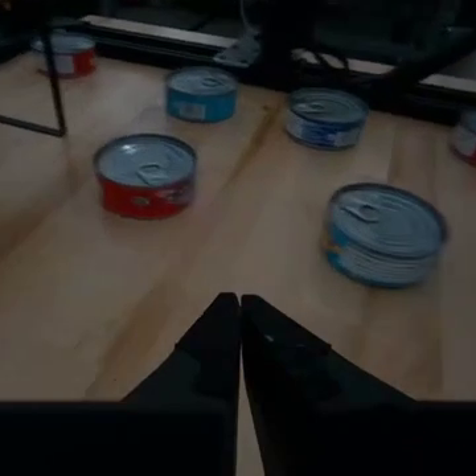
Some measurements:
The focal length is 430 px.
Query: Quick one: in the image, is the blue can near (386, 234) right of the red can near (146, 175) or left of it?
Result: right
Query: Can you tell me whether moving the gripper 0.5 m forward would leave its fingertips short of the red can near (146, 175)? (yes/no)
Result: no
